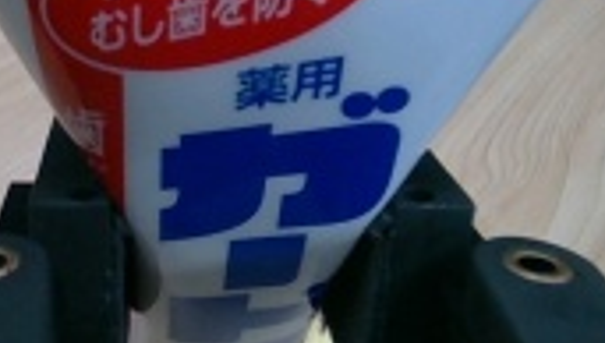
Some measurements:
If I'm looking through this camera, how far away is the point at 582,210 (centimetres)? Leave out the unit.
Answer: 40.3
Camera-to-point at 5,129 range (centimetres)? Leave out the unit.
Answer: 35.2
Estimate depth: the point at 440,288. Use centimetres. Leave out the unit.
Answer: 8.5
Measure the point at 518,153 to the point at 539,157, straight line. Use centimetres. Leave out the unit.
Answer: 1.1
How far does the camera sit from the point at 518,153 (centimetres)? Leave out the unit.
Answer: 41.6
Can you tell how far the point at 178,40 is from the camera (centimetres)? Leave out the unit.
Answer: 5.3
